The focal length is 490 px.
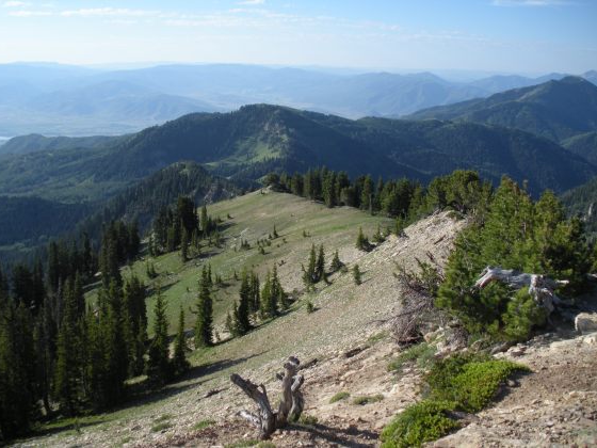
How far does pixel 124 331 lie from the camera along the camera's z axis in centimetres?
5014

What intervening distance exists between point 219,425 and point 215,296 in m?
52.4

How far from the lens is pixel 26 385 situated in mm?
49641

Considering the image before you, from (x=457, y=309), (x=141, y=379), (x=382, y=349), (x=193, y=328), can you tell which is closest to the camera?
(x=457, y=309)

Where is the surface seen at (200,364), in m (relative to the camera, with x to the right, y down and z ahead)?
(-9.64, 13.85, 47.98)

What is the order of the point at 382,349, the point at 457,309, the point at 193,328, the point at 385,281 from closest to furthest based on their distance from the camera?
the point at 457,309, the point at 382,349, the point at 385,281, the point at 193,328

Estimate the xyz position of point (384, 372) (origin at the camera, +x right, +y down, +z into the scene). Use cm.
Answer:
(364, 632, 2082)

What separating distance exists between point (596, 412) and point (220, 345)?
45.1 meters

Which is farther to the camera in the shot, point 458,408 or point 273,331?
point 273,331

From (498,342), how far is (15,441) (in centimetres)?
4203

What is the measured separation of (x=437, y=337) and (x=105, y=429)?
22.5 meters

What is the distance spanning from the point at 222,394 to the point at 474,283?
16.8 metres

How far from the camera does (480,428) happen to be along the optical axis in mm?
13219

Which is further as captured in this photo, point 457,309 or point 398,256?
point 398,256

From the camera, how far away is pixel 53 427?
140 ft

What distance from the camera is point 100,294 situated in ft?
260

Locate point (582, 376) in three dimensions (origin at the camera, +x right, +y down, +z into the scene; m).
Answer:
(8.47, 4.54, 14.75)

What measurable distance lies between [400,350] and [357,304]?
18.6 metres

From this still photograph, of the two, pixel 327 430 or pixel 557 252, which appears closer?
pixel 327 430

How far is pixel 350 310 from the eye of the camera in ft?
133

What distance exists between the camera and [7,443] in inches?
1658

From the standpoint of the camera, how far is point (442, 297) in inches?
752

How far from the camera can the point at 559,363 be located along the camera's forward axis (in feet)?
51.7
